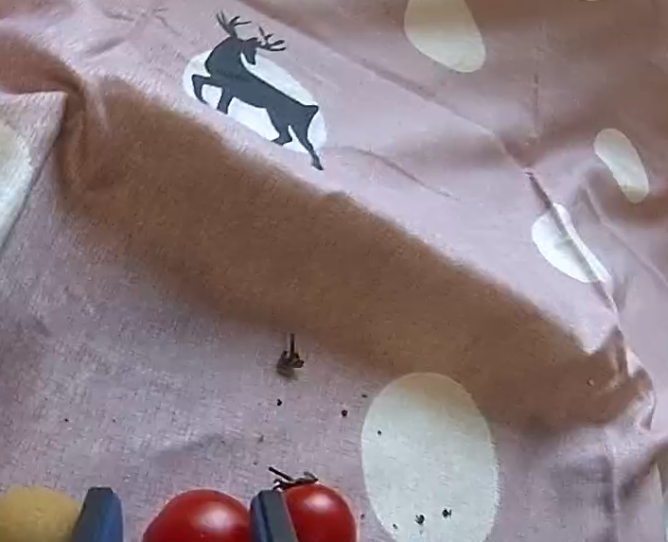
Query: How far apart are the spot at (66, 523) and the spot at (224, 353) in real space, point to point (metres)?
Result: 0.077
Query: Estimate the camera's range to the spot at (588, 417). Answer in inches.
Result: 9.4
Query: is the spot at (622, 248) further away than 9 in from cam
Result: yes
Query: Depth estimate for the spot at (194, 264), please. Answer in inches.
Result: 6.8
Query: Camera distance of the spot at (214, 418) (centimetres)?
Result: 15.5
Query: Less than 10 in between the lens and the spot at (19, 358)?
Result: yes
